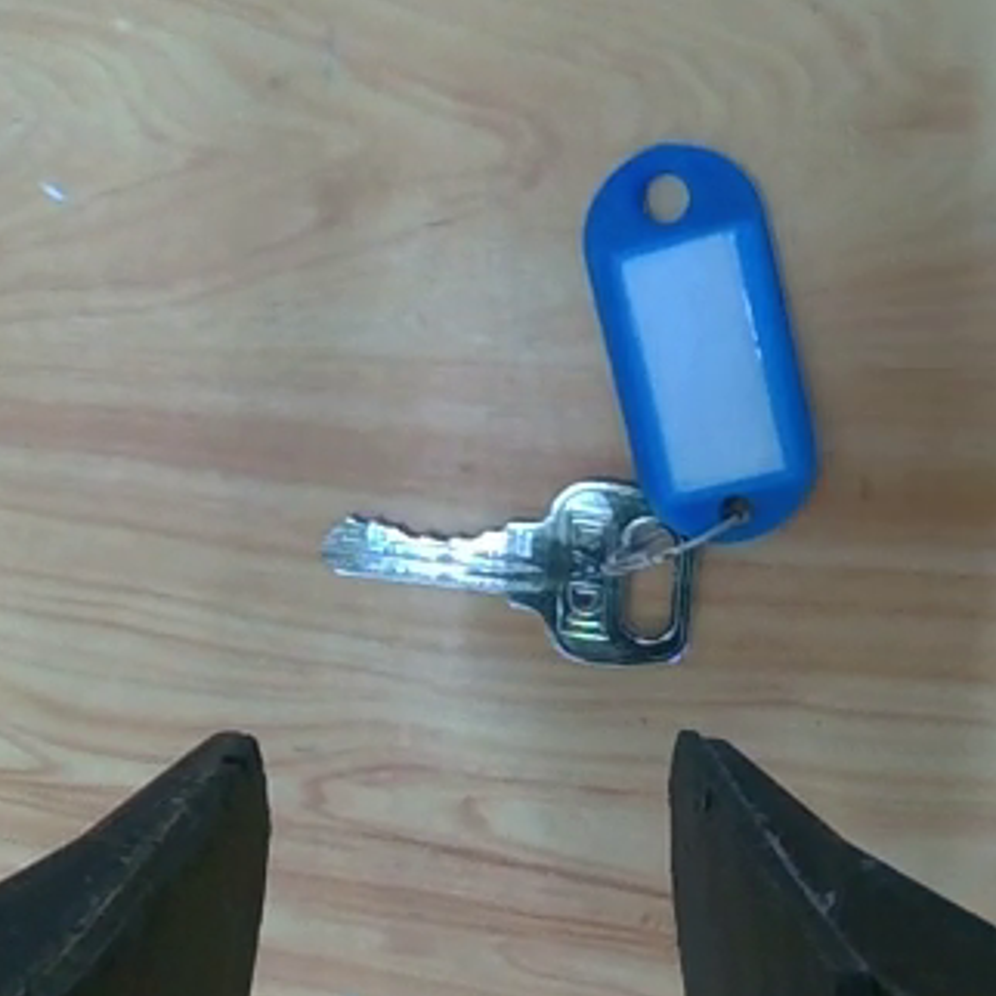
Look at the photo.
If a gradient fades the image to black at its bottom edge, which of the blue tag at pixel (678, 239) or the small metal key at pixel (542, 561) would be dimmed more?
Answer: the small metal key
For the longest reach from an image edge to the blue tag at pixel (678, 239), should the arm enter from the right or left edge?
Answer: left
